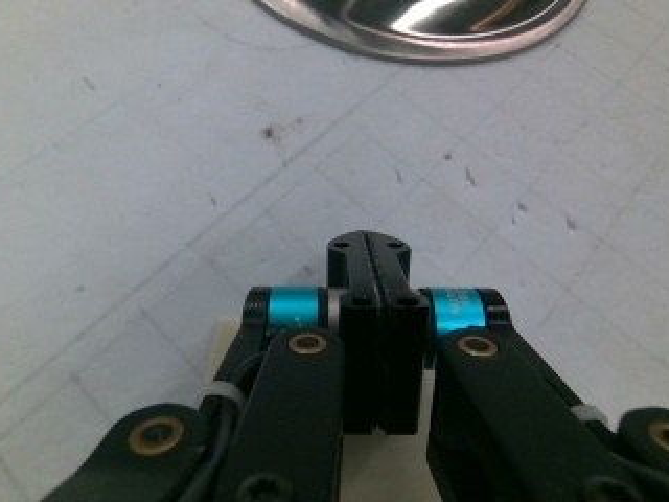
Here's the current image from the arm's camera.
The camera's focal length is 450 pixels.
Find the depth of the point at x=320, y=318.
0.08 m
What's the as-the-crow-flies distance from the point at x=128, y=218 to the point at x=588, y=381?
0.12 m
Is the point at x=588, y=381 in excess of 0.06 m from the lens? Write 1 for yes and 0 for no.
1
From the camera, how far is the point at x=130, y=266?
0.11 m
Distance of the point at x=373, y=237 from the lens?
0.10 m
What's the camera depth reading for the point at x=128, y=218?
0.11 m
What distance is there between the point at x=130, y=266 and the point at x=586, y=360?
0.11 m
